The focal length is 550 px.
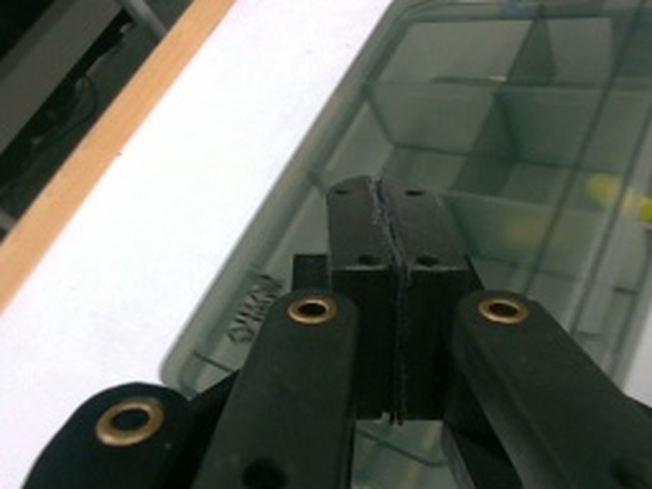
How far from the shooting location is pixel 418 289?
86 mm

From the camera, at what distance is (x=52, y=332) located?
310mm

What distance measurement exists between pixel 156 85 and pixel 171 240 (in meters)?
0.208

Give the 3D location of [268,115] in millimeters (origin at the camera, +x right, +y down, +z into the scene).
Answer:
(-34, -77, 332)

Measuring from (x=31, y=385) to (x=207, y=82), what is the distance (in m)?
0.221

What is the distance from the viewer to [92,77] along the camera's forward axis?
2056mm

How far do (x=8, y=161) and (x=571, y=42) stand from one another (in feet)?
6.740

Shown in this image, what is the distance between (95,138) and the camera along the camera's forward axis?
1.493ft

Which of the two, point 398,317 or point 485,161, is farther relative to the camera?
point 485,161

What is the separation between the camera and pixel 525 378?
0.208 ft

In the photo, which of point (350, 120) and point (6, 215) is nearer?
point (350, 120)

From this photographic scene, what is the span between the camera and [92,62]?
209.6cm

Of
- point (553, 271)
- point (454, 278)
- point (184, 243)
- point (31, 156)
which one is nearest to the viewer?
point (454, 278)

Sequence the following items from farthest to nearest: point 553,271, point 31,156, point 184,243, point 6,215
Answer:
point 31,156 → point 6,215 → point 184,243 → point 553,271

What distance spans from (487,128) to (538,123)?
0.068 ft

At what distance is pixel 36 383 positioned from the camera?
0.291 meters

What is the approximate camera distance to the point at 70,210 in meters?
0.410

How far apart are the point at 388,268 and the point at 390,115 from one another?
173 millimetres

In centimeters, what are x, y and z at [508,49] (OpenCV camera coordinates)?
(7.3, -7.8, 22.0)

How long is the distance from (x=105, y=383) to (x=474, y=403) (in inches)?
9.29

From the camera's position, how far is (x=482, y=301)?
8.0cm

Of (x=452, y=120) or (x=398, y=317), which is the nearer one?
(x=398, y=317)

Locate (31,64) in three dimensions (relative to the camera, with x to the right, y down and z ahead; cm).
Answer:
(-81.7, -50.0, 153.7)
